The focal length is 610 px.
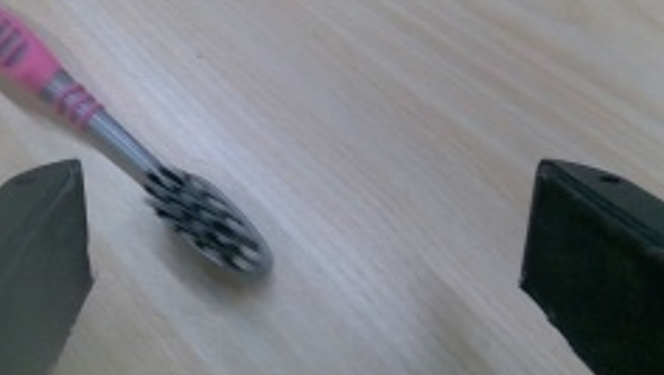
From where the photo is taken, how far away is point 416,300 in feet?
0.444

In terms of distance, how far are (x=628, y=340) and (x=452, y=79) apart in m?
0.091

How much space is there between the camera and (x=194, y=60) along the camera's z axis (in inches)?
6.15

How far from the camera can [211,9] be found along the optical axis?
16.3 centimetres

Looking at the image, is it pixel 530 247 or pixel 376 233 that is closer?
pixel 530 247

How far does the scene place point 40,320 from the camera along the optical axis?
7.6cm

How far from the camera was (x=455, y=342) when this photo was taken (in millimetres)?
133

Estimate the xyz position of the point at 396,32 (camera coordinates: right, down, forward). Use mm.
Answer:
(17, -42, 166)

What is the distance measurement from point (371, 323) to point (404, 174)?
1.43 inches

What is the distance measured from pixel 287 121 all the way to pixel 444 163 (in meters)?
0.039

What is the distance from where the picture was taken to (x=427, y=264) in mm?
139

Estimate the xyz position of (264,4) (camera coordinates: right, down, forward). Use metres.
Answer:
(-0.019, -0.051, 0.166)

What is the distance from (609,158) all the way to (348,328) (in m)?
0.076

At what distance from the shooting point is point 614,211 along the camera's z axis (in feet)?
0.277

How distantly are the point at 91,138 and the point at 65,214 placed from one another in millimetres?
63

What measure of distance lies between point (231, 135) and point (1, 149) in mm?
56

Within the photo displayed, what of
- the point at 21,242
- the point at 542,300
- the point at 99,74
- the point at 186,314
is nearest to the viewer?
the point at 21,242

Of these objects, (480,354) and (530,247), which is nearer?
(530,247)

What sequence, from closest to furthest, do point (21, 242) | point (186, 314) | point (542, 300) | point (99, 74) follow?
point (21, 242) → point (542, 300) → point (186, 314) → point (99, 74)

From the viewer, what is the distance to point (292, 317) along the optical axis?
0.430ft

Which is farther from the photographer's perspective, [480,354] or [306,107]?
[306,107]

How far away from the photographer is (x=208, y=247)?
0.423ft

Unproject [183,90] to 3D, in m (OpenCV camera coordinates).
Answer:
(-0.038, -0.025, 0.152)
